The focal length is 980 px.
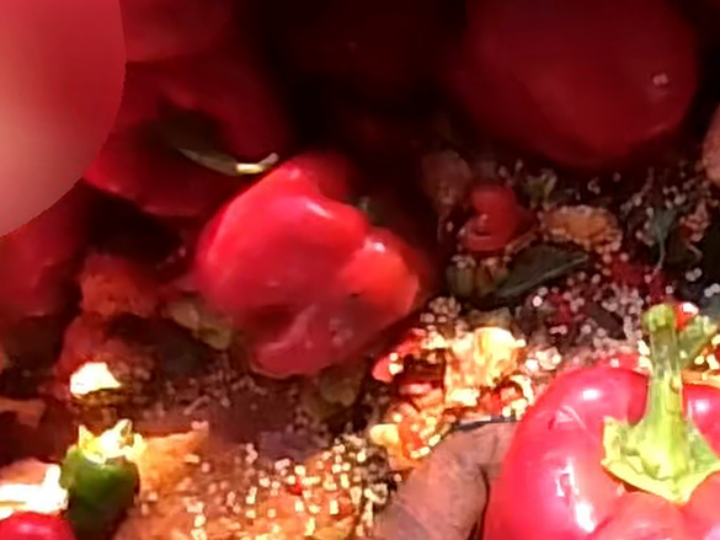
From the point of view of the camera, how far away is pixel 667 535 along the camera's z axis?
0.708 ft

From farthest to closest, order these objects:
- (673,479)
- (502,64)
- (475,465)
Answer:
(502,64), (475,465), (673,479)

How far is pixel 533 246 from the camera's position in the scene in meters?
0.45

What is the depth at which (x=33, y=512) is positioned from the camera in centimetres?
53.0

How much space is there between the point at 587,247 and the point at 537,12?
10.6 cm

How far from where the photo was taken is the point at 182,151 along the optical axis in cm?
44.1

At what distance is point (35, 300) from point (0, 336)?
3.0 cm

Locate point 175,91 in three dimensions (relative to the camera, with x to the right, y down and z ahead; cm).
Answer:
(-7.0, -7.1, 43.1)

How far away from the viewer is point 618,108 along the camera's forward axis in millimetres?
394

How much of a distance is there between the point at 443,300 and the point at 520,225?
0.05 meters

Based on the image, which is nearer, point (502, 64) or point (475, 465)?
point (475, 465)

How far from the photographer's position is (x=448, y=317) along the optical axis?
460 millimetres

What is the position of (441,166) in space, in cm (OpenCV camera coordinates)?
(4.0, -4.8, 46.1)

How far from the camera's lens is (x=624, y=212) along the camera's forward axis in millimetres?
431

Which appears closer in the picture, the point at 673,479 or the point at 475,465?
the point at 673,479

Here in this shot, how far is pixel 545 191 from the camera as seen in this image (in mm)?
436

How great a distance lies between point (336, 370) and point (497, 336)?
0.08 m

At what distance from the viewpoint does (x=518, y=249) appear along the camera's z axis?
45.4cm

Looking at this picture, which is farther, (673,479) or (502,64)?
(502,64)

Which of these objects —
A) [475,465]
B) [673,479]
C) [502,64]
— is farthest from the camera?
[502,64]

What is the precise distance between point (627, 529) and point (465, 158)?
26.5cm

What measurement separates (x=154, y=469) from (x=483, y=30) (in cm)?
28.5

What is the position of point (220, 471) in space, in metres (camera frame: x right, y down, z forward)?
(-0.068, 0.105, 0.529)
